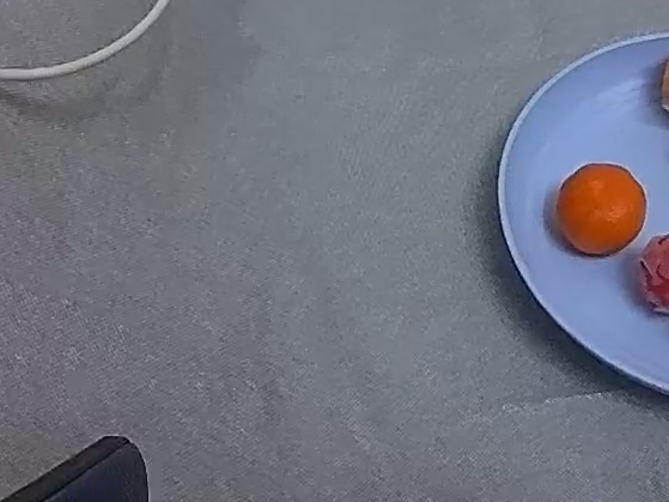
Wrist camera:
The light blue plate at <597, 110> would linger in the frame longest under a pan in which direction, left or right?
right
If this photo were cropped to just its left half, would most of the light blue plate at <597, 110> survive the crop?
no
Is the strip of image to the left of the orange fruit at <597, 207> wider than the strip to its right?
yes
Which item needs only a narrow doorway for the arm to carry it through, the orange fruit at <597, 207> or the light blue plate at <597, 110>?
the orange fruit
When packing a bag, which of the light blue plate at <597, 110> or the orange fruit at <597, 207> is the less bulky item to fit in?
the orange fruit
